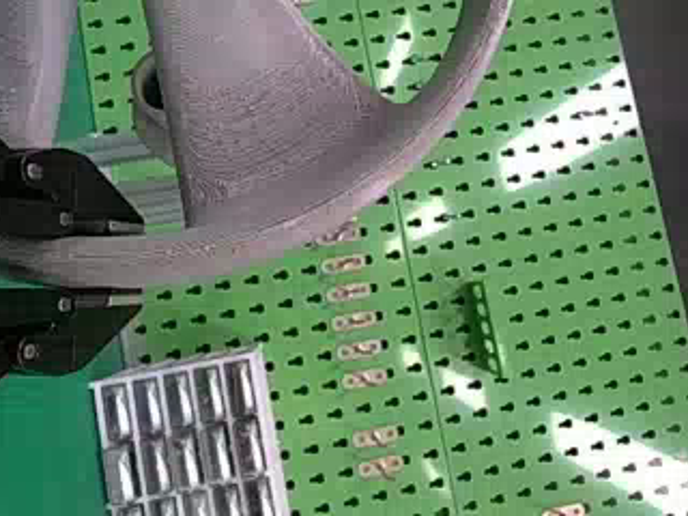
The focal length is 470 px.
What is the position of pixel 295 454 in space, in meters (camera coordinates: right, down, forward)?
(-0.081, 0.329, 0.768)

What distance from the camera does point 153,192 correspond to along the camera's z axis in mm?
402

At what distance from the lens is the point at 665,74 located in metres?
0.997

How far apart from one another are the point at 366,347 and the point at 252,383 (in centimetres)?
23.9

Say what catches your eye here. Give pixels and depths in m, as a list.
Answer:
- small green bracket (484, 332): 0.782 m

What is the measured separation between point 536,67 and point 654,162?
0.335m

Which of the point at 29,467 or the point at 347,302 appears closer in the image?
the point at 29,467

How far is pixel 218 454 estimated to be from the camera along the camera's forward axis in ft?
1.954

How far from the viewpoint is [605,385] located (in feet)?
2.743

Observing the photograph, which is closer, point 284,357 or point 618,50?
point 284,357

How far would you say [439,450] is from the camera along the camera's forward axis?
0.793 metres

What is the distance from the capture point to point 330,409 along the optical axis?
30.74 inches

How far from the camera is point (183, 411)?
61.0 cm

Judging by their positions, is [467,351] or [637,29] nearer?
[467,351]

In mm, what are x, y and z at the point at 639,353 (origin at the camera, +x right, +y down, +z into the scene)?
(534, 174, 849)

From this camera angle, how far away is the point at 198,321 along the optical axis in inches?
30.76

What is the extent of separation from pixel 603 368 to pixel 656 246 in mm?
252

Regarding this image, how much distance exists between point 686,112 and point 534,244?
0.493 m
